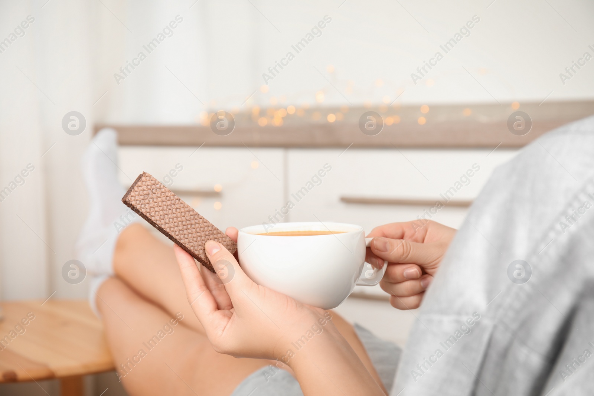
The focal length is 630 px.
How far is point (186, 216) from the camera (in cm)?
51.4
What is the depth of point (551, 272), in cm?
34.2
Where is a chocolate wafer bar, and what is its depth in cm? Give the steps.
Pixel: (174, 217)
Opposite edges: (131, 185), (234, 253)
Span in the image = √((234 - 131)² + (253 - 185)²) = 123 px
True span ≈ 10.0 cm
Distance from the camera = focal length × true span / span in the image = 630 × 10.0 / 123 = 51.2 cm
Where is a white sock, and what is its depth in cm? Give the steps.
Pixel: (102, 204)
Opposite edges: (100, 273), (105, 128)
Span in the image = √((105 - 100)² + (273 - 128)²) = 145 px
True span ≈ 21.9 cm
Distance from the camera = focal length × true span / span in the image = 630 × 21.9 / 145 = 95.2 cm
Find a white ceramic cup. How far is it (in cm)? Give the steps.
Pixel: (308, 261)
Opposite edges: (237, 250), (384, 271)
Span in the image = √((384 - 237)² + (271 - 250)²) = 148 px
True span ≈ 12.0 cm
Distance from the camera = focal length × true span / span in the image = 630 × 12.0 / 148 = 51.1 cm
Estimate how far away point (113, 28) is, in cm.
123.7
